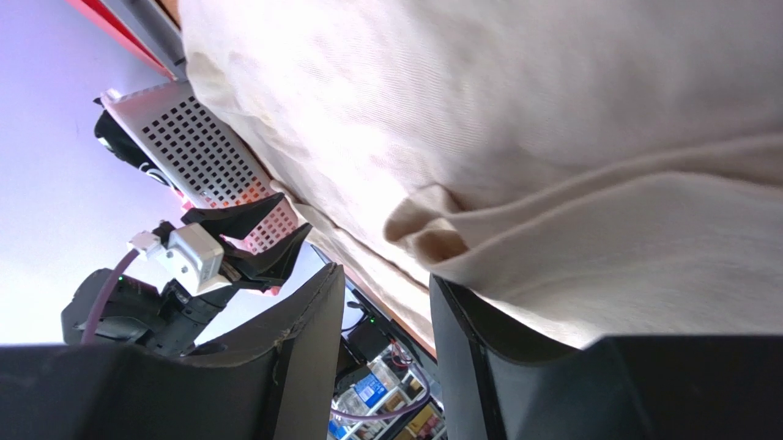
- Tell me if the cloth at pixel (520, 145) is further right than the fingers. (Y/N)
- Y.
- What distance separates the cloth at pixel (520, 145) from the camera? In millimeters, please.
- 90 mm.
